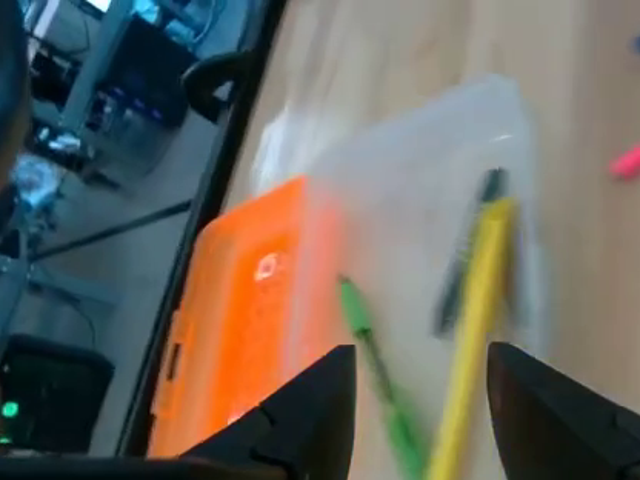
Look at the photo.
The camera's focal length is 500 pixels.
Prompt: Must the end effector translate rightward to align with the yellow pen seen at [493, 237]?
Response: Yes.

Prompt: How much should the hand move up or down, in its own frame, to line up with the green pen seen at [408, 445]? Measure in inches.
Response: Down by 3.6 in.

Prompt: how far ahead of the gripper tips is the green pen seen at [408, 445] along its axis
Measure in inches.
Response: 3.5 in.

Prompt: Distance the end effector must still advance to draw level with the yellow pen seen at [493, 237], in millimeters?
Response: 130 mm.

